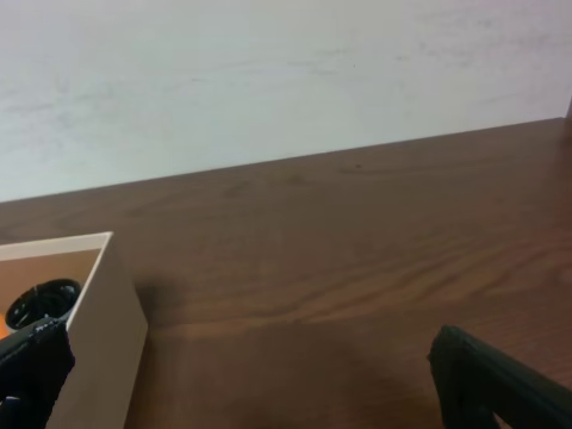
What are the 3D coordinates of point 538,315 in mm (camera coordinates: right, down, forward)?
(194, 78, 320)

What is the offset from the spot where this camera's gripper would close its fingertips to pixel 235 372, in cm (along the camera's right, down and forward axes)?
(-2.8, 8.4, 19.3)

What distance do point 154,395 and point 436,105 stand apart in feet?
1.847

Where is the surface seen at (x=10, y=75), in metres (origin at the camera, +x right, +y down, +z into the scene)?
(-0.379, -0.191, 0.490)

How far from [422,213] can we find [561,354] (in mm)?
198

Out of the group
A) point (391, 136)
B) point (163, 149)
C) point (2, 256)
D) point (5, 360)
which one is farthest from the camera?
point (391, 136)

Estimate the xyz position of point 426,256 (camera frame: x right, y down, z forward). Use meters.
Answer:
(0.134, 0.041, 0.390)

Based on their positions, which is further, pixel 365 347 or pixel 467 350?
pixel 365 347

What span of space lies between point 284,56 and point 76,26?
28.0cm

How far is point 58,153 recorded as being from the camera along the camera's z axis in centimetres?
55.4

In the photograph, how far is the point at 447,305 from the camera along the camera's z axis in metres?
0.333

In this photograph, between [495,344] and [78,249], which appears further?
[495,344]

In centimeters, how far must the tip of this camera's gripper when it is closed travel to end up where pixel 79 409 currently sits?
15.9

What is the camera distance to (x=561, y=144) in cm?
58.0

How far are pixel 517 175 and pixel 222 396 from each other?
45.2cm

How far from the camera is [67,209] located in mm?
534

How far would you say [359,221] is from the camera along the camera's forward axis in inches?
17.85

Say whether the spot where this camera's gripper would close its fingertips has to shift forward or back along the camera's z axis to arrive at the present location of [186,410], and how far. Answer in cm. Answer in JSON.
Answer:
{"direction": "forward", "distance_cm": 16.8}

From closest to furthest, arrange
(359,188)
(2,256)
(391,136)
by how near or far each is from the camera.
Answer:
(2,256), (359,188), (391,136)

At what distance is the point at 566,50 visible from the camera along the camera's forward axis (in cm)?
61.1

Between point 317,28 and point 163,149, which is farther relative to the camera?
point 163,149

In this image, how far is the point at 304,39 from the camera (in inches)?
21.19

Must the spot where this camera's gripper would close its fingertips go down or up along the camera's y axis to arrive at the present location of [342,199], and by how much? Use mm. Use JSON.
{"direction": "up", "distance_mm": 53}

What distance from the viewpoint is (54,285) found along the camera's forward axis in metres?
0.260

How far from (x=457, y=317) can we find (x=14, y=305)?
1.080 feet

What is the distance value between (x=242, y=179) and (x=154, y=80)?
18.8 cm

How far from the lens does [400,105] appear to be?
611 mm
